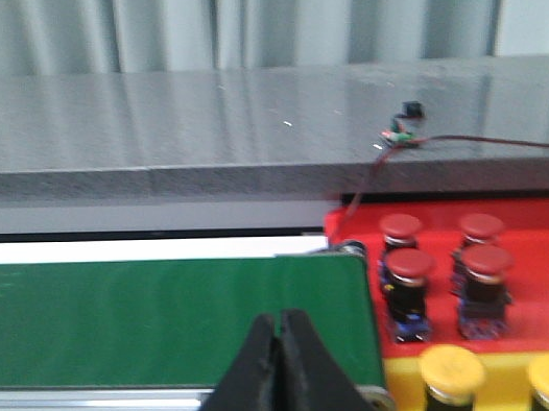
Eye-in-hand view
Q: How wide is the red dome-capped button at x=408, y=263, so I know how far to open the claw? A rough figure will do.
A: 4 centimeters.
